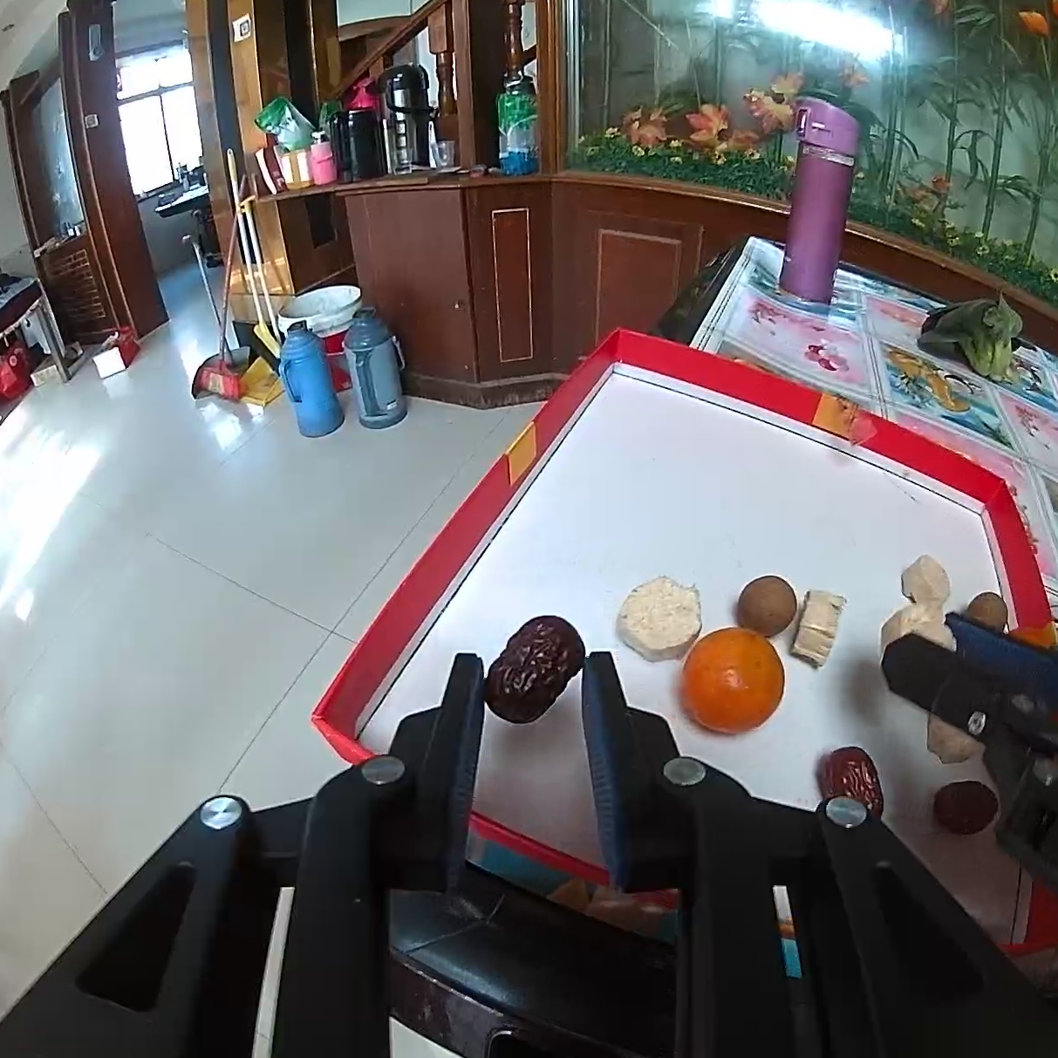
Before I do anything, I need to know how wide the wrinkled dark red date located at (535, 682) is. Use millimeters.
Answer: 16
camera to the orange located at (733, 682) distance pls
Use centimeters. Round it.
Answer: 14
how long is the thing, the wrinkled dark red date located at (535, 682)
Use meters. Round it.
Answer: 0.03
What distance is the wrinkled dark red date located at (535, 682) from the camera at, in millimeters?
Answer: 113
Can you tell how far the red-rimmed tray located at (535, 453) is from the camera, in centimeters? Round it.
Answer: 23
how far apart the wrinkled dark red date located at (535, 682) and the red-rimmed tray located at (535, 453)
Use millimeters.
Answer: 133
